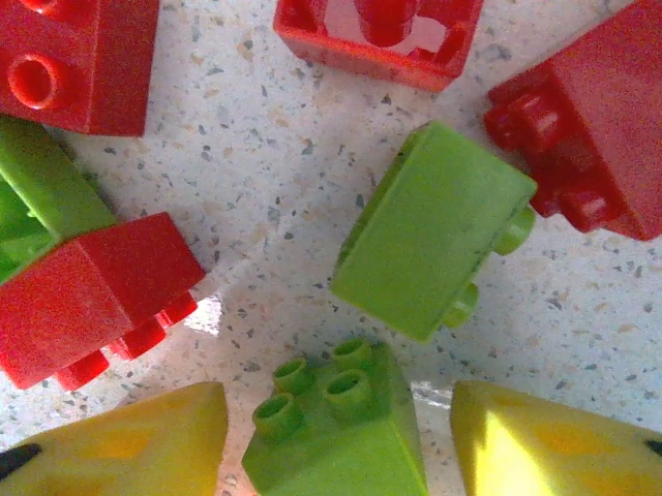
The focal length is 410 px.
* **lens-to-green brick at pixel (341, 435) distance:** 73 mm
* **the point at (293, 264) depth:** 100 mm
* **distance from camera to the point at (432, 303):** 66 mm
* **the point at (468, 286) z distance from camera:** 69 mm
